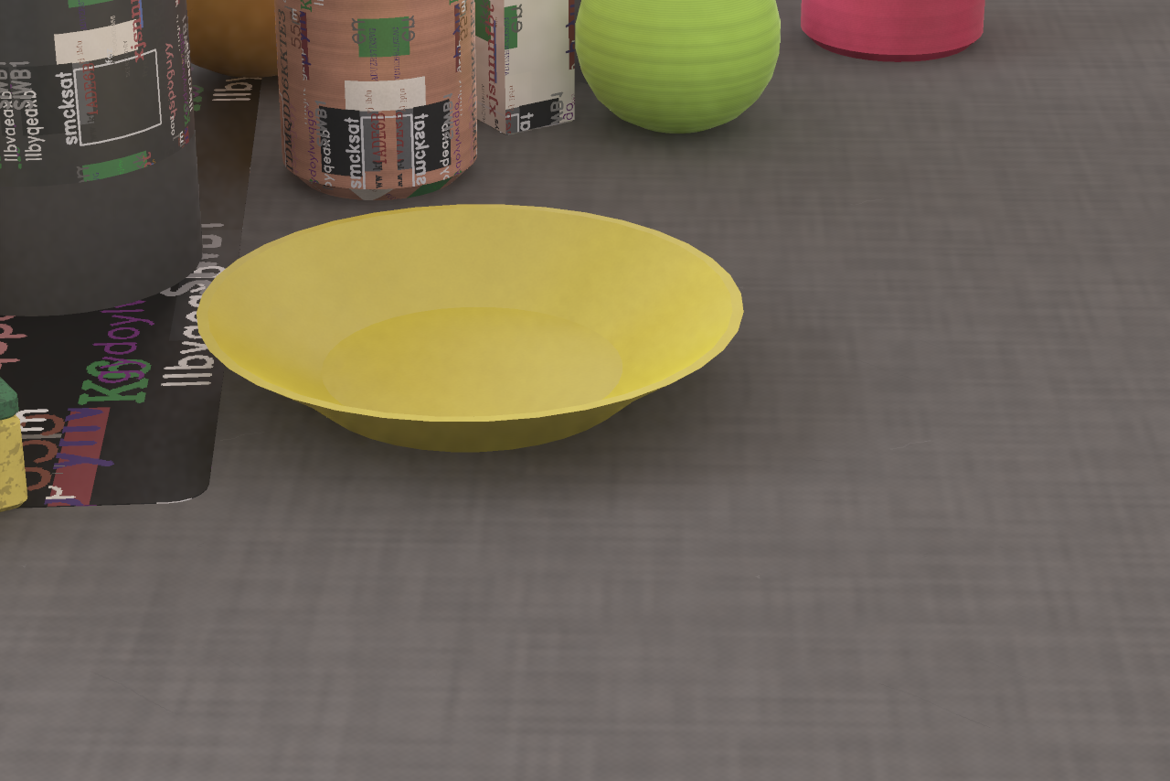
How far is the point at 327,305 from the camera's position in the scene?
749 mm

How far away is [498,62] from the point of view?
89.7cm

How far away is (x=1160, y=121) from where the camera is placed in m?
0.918

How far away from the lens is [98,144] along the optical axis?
29.51 inches

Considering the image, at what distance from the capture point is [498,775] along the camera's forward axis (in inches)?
21.68

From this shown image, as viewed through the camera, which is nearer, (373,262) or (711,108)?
(373,262)

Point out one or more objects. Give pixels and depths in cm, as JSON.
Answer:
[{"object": "plate", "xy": [470, 321], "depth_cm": 75.3}]

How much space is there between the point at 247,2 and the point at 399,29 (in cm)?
11.5

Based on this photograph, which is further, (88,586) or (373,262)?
(373,262)

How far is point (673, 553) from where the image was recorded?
2.090 ft

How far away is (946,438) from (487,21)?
0.277m

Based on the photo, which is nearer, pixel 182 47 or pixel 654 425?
pixel 654 425

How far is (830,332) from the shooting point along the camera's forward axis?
29.74 inches

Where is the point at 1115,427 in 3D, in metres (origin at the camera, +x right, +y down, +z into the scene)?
(0.140, 0.010, 0.699)

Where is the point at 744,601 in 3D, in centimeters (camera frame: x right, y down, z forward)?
(3.7, 4.9, 61.6)

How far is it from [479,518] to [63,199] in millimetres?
179

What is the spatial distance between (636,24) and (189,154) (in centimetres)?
16.7

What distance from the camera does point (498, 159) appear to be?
34.81 inches
